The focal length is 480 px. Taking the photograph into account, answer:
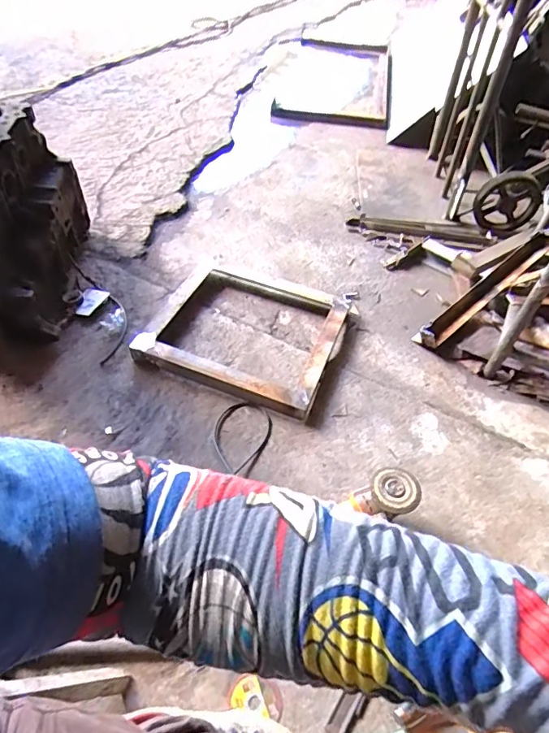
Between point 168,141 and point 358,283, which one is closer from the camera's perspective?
point 358,283

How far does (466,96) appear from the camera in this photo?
1482mm

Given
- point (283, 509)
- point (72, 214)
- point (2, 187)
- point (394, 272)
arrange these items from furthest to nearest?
point (394, 272), point (72, 214), point (2, 187), point (283, 509)

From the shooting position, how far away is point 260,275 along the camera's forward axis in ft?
4.188

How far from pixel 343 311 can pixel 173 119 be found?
3.938 feet

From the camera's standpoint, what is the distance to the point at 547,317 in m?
1.132

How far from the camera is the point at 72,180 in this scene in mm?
1247

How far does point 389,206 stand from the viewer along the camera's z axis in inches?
60.52

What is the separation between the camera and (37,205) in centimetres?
111.3

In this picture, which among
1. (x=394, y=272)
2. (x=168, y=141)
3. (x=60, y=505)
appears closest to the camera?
(x=60, y=505)

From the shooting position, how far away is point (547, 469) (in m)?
0.964

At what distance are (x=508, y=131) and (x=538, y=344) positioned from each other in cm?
90.5

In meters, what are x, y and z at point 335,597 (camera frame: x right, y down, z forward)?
(0.023, 0.088, 0.182)

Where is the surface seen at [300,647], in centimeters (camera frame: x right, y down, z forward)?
(1.0, 10.7, 18.4)

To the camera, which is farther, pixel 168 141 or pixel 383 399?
pixel 168 141

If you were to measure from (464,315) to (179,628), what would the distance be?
1102mm

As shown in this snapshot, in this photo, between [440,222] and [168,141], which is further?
[168,141]

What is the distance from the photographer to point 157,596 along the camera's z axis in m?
0.201

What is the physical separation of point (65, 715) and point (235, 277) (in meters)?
1.026

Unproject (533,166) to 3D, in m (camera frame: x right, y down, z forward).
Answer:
(0.842, -0.647, 1.563)

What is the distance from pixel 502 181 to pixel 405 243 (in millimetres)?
326

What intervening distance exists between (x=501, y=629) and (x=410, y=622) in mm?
30

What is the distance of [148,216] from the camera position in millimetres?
1418
